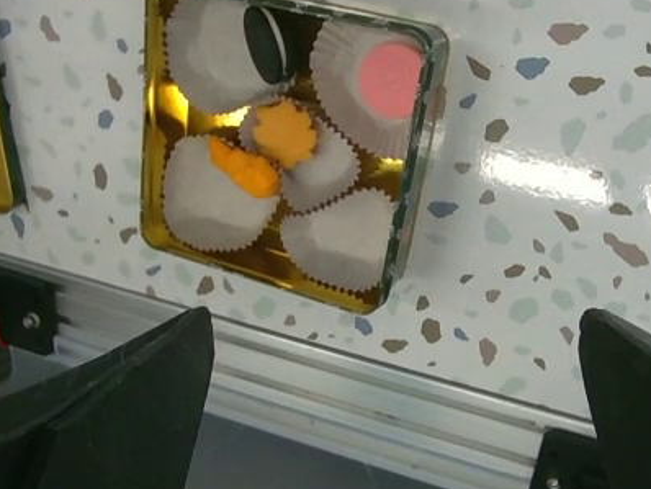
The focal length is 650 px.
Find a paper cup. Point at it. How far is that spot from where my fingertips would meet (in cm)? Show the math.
Where the fingertips would meet: at (394, 324), depth ≈ 14.9 cm
Paper cup: at (211, 213), depth ≈ 45.3 cm
Forward = object depth - fingertip depth = 45.3 - 14.9 = 30.4 cm
Right of the fingertips ≈ -13.2 cm
Down from the fingertips ≈ -4.2 cm
Distance = √(forward² + right² + down²) = √(30.4² + (-13.2)² + (-4.2)²) = 33.4 cm
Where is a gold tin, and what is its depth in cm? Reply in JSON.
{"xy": [170, 121], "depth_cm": 41.7}
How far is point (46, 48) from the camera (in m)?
0.46
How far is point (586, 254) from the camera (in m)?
0.40
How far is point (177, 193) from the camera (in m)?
0.44
